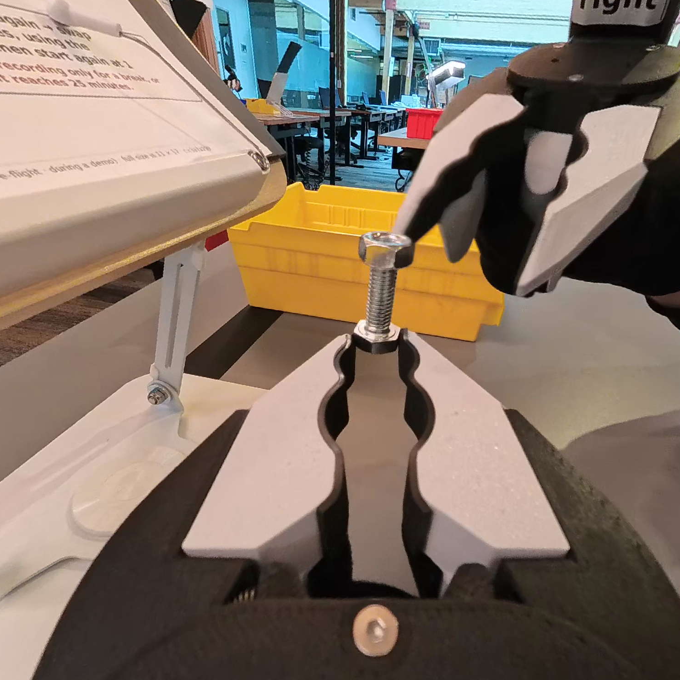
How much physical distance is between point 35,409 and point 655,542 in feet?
1.453

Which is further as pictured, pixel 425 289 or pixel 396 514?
pixel 425 289

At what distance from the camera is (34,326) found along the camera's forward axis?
1823 millimetres

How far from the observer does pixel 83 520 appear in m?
0.211

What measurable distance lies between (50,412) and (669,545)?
438 mm

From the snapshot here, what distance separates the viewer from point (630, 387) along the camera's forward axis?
0.320 m

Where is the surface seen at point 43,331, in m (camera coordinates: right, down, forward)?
(-1.266, -0.023, 1.775)

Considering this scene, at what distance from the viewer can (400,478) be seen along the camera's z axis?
241 mm

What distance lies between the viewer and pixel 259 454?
8.2 centimetres

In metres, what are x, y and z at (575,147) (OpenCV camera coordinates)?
(0.095, -0.076, 0.144)

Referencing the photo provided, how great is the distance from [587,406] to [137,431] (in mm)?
363

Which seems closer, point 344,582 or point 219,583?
point 219,583

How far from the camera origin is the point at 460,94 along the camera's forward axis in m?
0.183

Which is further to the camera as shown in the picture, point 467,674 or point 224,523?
point 224,523

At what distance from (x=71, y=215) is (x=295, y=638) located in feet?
0.397

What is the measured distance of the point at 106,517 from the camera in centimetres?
21.2

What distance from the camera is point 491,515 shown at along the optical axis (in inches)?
2.46
